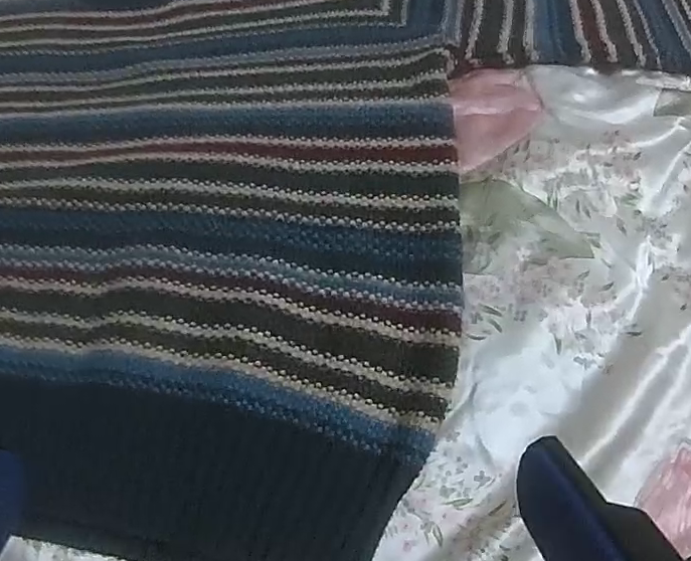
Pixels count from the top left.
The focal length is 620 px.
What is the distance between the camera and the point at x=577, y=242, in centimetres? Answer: 36.2
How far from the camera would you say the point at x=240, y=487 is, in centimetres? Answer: 28.8
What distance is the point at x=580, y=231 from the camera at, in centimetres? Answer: 36.6
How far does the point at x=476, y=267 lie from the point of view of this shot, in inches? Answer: 13.9
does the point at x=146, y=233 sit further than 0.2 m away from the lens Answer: Yes
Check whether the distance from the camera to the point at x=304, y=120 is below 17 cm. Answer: No
